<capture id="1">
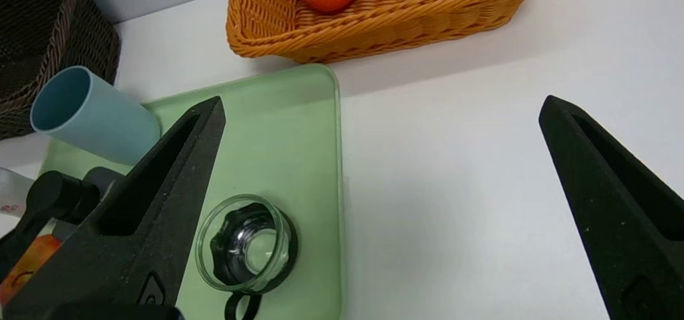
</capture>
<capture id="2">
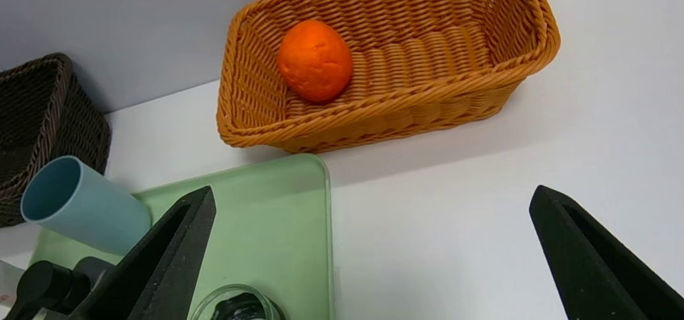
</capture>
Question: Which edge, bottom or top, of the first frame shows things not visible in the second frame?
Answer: bottom

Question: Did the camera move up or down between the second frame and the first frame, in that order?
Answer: down

